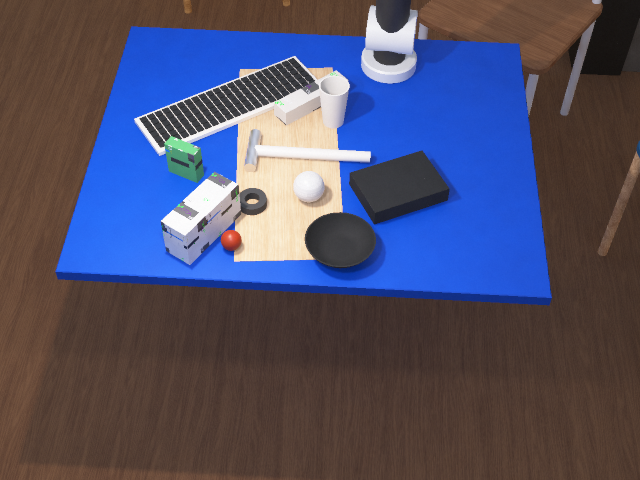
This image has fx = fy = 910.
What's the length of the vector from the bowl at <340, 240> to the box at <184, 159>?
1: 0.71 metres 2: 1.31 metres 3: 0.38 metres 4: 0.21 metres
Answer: 3: 0.38 metres
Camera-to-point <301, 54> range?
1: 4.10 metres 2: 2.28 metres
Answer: 2: 2.28 metres
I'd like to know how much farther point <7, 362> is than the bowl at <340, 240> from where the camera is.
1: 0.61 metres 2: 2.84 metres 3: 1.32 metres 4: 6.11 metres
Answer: 1: 0.61 metres
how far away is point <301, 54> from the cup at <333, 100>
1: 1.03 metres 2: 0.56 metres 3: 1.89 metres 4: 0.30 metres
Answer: 4: 0.30 metres
